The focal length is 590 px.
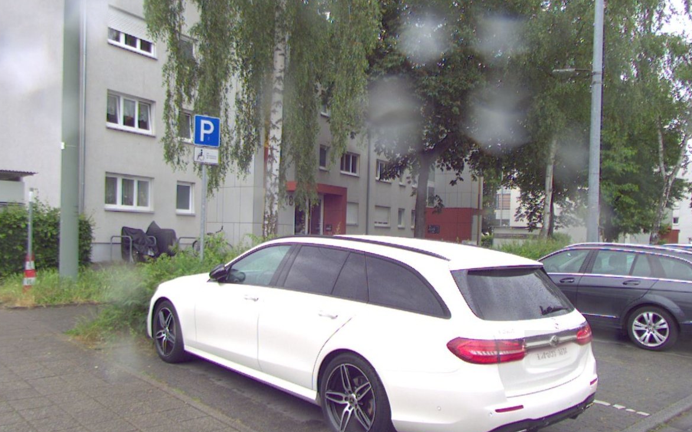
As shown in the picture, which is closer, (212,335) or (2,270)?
(212,335)

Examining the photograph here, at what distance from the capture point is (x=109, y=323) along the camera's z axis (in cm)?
710

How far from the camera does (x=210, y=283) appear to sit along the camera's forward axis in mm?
5786

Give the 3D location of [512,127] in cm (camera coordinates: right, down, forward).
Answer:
(704, -361, 2551)

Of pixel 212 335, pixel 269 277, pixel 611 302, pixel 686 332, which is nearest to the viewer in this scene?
pixel 269 277

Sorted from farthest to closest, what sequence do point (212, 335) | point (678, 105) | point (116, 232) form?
point (678, 105) > point (116, 232) > point (212, 335)

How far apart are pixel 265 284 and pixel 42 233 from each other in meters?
9.38

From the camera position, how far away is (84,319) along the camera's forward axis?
7.99 meters

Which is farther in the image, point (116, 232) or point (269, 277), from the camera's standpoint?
point (116, 232)

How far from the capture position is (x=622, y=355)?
25.7 feet

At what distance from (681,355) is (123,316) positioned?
7267 mm

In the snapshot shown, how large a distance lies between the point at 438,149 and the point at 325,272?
20.5m

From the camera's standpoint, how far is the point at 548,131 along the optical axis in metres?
20.4

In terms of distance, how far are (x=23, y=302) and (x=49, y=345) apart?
293cm

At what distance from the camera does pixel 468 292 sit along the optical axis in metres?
3.88

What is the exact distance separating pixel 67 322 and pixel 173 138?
517 cm

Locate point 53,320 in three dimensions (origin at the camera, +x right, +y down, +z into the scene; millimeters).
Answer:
(-4055, 1398, 7857)

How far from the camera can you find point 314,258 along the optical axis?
193 inches

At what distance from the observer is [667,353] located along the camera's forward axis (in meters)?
8.09

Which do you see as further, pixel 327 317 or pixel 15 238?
pixel 15 238

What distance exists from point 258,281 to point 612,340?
6051mm

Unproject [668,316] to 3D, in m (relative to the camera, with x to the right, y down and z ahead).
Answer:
(4.50, 1.37, 8.39)

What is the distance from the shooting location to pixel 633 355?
7.92 m
